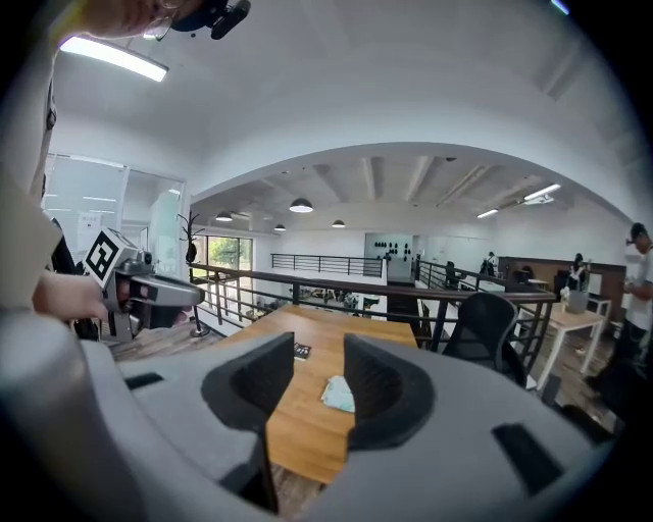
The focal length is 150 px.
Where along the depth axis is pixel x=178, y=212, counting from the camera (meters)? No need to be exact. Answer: Around 1.81 meters.
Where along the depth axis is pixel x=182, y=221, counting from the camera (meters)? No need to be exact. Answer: Around 1.85 meters.
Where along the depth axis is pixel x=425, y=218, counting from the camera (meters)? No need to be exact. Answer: Around 5.32 meters.
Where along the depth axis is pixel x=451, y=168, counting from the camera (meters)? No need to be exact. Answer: Around 2.79 meters.
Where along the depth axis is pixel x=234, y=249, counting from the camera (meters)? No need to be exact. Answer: Around 6.37 meters.
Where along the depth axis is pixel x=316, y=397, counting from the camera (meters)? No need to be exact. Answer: Around 0.43 meters.
